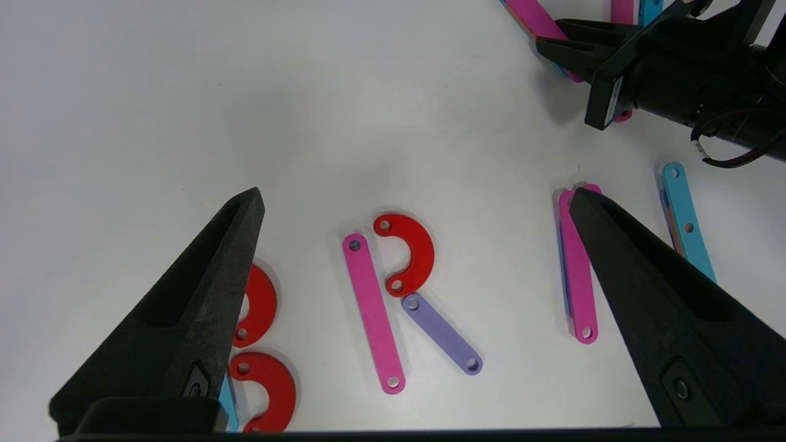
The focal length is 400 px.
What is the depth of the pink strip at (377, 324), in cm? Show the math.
Actual span ≈ 13.1 cm
Opposite edges: (352, 234), (396, 394)
Apparent span = √((396 - 352)² + (394 - 234)²) = 166 px
Depth = focal length · actual span / apparent span = 400 · 13.1 / 166 = 31.6 cm
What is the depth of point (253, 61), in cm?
33.1
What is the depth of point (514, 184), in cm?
34.5
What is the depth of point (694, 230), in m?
0.35
